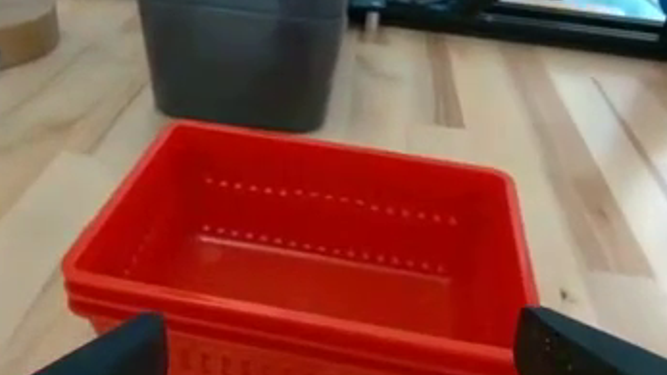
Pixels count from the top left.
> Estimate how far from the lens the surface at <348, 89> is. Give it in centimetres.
51.5 cm.
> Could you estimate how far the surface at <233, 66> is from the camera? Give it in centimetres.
41.3 cm.
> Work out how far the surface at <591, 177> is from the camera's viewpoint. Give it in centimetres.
43.9 cm.
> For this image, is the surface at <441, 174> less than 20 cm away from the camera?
No.
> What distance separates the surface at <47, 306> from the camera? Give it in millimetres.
270 mm.
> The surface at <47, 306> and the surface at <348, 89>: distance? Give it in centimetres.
31.3 cm.
